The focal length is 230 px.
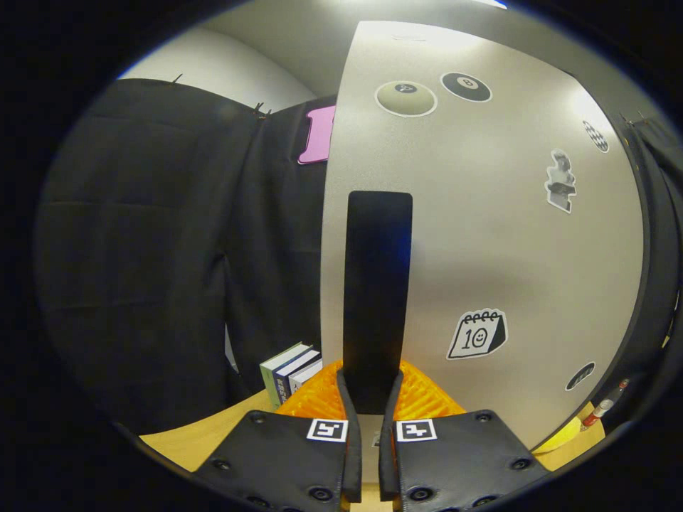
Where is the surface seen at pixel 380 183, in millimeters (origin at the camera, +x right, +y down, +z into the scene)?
(24, -53, 142)

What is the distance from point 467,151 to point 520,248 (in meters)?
0.083

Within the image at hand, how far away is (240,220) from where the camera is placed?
41.53 inches

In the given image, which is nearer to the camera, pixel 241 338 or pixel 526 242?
pixel 526 242

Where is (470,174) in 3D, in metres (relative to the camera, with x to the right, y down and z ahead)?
(0.081, -0.063, 0.126)

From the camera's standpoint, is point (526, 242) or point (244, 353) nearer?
point (526, 242)

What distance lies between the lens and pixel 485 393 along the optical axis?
124 millimetres

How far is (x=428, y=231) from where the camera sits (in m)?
0.135

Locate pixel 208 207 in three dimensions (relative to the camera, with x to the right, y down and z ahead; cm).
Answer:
(-66.9, -27.8, 100.1)

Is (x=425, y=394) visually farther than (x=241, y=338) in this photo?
No

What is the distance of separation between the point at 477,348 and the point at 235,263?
112.7cm

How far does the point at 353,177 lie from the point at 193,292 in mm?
1090

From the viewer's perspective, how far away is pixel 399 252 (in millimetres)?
108

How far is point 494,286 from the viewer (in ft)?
0.409

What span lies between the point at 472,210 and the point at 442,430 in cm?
13.6

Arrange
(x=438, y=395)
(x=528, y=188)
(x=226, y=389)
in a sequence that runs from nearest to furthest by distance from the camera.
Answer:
(x=438, y=395) < (x=528, y=188) < (x=226, y=389)

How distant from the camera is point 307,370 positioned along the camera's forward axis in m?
0.474

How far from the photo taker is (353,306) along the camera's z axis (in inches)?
4.48

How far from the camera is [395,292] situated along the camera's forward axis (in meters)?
0.109

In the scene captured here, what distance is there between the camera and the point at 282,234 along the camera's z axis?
35.90 inches

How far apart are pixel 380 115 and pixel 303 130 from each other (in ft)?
3.149

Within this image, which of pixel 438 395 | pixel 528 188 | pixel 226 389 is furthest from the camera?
pixel 226 389

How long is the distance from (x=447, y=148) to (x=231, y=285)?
116.3 cm
